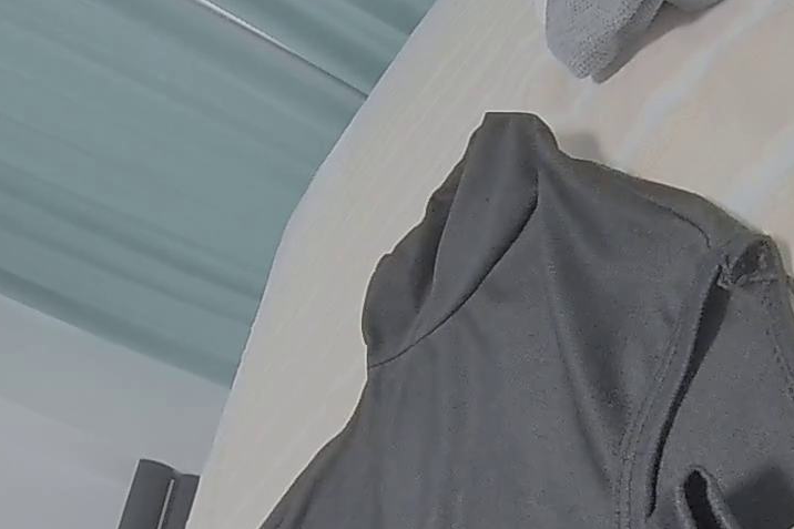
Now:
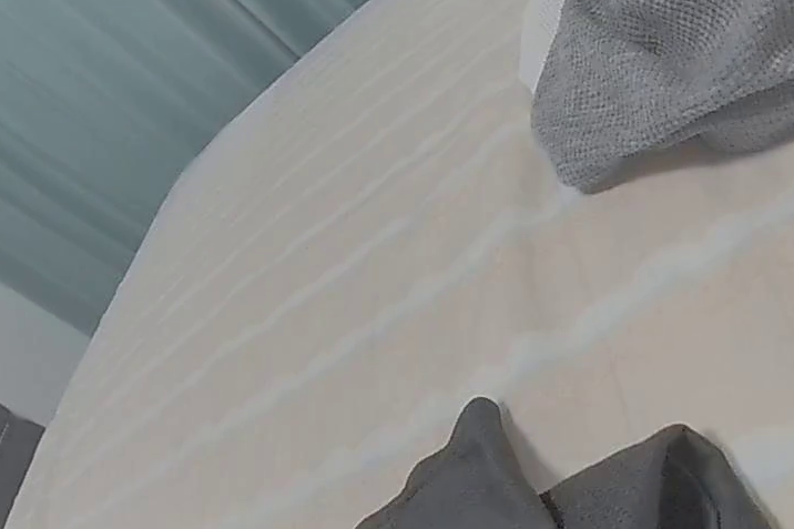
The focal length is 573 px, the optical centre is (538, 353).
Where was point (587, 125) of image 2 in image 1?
[583, 23]
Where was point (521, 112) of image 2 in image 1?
[543, 41]
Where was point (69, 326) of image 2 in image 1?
[215, 384]
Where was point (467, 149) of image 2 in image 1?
[511, 92]
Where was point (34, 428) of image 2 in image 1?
[199, 479]
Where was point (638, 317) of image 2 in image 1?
[644, 146]
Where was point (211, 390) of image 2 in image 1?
[339, 352]
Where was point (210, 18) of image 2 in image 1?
[283, 76]
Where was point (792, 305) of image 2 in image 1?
[752, 87]
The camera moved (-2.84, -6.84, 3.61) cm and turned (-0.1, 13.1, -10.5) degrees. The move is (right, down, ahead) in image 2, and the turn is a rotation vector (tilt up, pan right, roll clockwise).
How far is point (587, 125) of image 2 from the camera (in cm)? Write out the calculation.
In image 1: (583, 23)
Lens distortion: too large to triangulate
Depth ≈ 22.6 cm
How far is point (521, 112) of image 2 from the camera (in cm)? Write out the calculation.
In image 1: (543, 41)
Lens distortion: too large to triangulate
Depth ≈ 32.2 cm
